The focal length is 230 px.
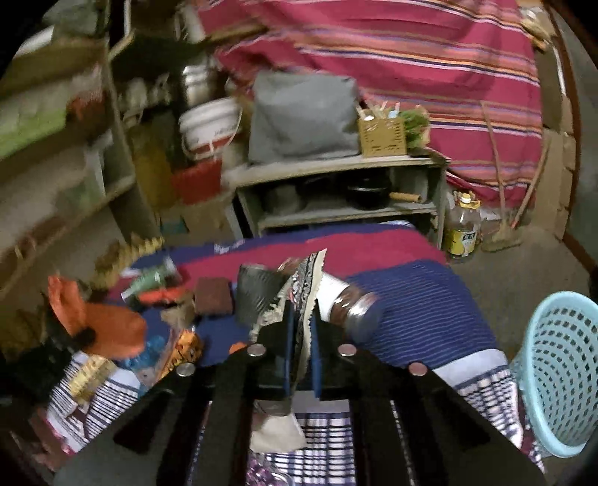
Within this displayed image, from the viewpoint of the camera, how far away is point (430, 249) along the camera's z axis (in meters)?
0.348

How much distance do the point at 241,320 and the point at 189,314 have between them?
10.3 cm

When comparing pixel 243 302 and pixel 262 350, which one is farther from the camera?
pixel 243 302

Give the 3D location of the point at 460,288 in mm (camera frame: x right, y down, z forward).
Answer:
(221, 59, 257)

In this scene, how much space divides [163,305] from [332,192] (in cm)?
84.8

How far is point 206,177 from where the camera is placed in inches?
30.43

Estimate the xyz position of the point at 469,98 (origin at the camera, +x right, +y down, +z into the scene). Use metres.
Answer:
(0.884, -0.764, 0.763)

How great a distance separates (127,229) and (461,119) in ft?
5.604

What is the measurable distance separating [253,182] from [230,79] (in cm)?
68.6

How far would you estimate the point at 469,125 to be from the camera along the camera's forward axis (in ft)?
2.768

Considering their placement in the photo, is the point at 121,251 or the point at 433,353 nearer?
the point at 433,353

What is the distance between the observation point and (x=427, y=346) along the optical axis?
7.95 inches

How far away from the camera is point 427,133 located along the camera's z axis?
2.539 ft

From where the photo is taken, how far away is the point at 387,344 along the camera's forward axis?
22.3cm

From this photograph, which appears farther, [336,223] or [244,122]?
[244,122]

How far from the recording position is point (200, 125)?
2.680 ft

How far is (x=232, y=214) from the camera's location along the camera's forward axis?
765 millimetres

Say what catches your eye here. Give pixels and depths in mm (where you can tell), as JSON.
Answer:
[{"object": "low shelf", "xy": [336, 187], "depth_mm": 931}, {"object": "oil bottle", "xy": [462, 231], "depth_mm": 869}, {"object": "light blue mesh basket", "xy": [561, 373]}, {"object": "dark ribbed cup", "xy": [258, 295], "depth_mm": 257}, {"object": "brown-capped jar", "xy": [351, 302], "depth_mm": 224}, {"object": "black-and-white snack wrapper", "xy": [304, 280], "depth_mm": 126}]
